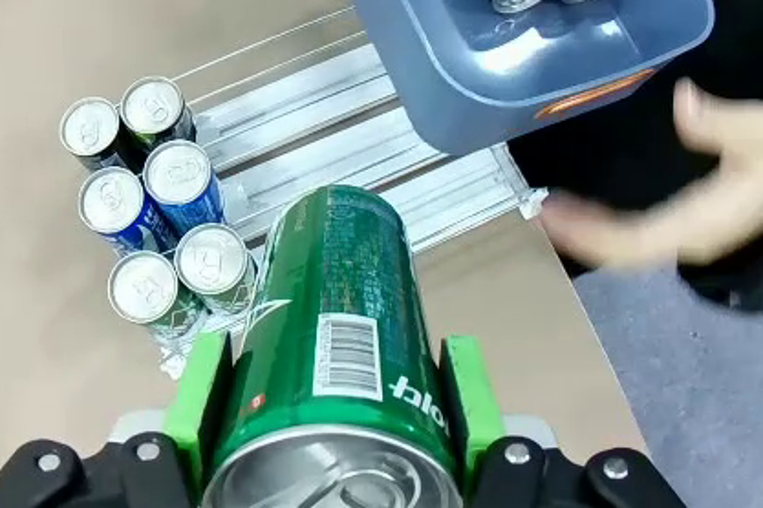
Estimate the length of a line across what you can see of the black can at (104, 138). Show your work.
Real size ≈ 4.5 cm
Edge pixels: (76, 156), (123, 127)
Size in pixels = sqrt((123 - 76)^2 + (156 - 127)^2) = 55 px
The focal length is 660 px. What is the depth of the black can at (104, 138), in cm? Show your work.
Distance from the camera = focal length * real size / size in pixels = 660 * 4.5 / 55 = 54.0 cm
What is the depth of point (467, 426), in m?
0.121
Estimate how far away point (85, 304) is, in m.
0.592
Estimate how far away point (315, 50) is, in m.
0.677
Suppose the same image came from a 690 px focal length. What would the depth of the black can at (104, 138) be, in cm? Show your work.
Distance from the camera = focal length * real size / size in pixels = 690 * 4.5 / 55 = 56.5 cm
